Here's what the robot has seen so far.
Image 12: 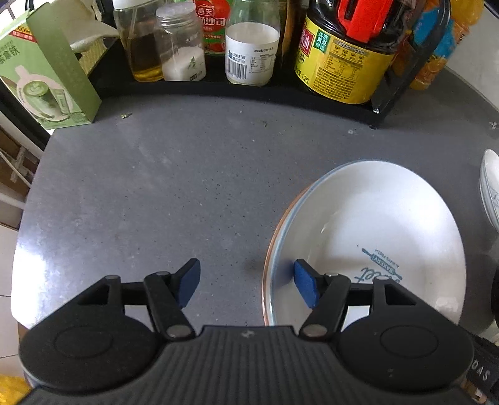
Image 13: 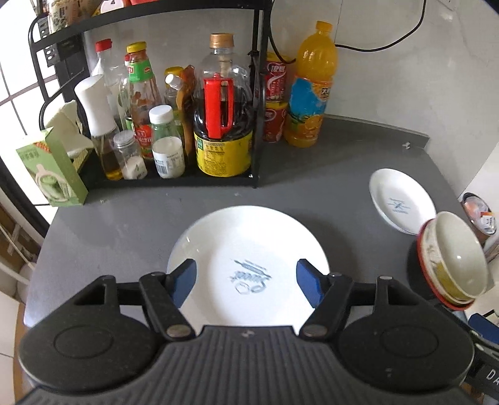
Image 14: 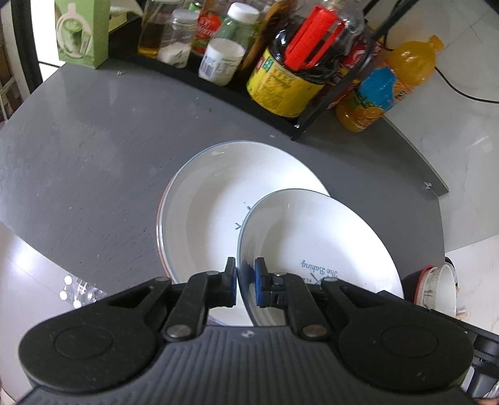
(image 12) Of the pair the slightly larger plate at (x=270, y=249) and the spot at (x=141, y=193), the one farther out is the spot at (x=141, y=193).
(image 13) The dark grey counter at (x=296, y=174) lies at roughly 463 millimetres from the camera.
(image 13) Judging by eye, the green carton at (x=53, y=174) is 307 millimetres from the camera.
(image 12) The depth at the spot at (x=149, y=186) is 207 millimetres.
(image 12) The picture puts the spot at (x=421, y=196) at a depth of 183 millimetres.
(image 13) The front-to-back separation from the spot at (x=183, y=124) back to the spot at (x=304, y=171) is 95 millimetres.
